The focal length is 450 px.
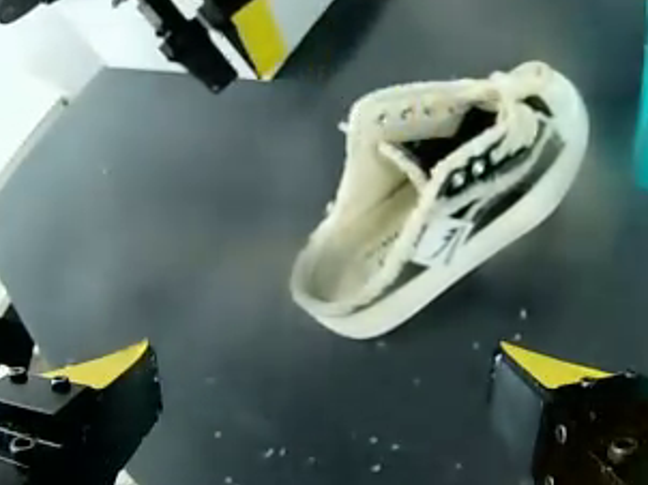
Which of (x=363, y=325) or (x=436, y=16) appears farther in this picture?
(x=436, y=16)

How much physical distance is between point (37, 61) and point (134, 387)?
1.620 meters

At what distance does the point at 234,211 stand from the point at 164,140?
0.170m

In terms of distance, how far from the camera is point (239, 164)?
0.441 m

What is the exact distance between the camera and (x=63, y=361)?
39.9 cm

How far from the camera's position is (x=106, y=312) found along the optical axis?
40.9 centimetres

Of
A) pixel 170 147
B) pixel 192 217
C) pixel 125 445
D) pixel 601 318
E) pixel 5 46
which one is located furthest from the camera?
pixel 5 46

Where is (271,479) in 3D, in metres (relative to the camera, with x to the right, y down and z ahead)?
(-0.036, 0.166, 0.285)

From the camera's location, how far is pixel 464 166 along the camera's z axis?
0.248 m

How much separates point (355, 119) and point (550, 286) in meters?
0.175

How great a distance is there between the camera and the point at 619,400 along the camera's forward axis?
0.070 metres

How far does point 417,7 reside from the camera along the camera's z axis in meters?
0.471

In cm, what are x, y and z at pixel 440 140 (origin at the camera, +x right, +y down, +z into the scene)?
(8.0, -6.9, 29.8)

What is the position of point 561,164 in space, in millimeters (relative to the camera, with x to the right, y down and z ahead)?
(166, -52, 284)

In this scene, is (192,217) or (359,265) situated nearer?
(359,265)

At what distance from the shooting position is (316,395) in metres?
0.305

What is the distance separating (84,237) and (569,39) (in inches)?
22.42

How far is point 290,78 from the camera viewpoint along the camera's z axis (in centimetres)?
48.1

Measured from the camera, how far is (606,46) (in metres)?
0.354

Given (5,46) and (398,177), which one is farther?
(5,46)

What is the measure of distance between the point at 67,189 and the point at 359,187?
17.19 inches

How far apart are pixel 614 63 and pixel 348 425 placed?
0.391 m

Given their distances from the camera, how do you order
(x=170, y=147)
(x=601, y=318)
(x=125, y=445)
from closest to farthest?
(x=125, y=445) → (x=601, y=318) → (x=170, y=147)
